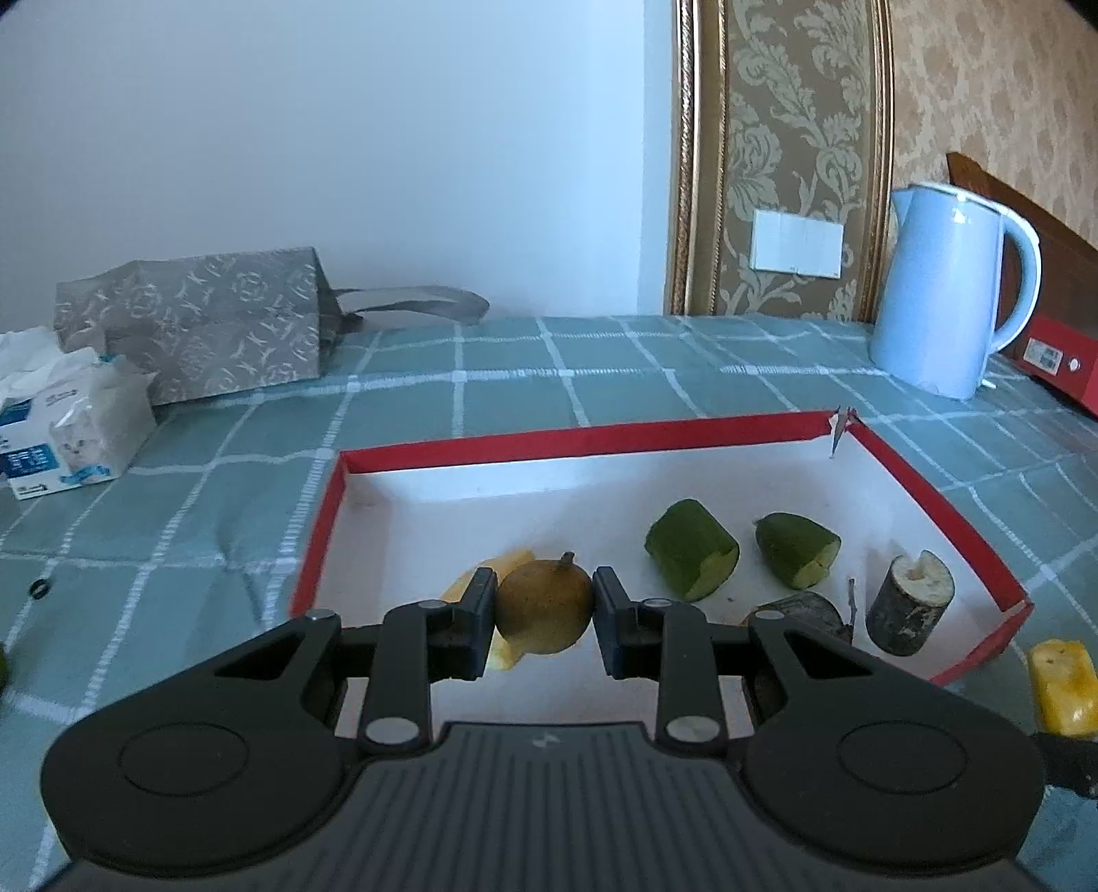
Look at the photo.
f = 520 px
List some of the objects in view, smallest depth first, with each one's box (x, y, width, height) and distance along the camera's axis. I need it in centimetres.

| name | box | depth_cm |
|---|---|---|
| green cucumber piece | [645, 499, 95, 103] | 20.0 |
| green cucumber piece | [756, 513, 85, 77] | 20.5 |
| white box with red rim | [290, 411, 743, 318] | 25.4 |
| gray patterned gift bag | [54, 248, 287, 157] | 36.9 |
| light blue electric kettle | [869, 183, 172, 216] | 42.1 |

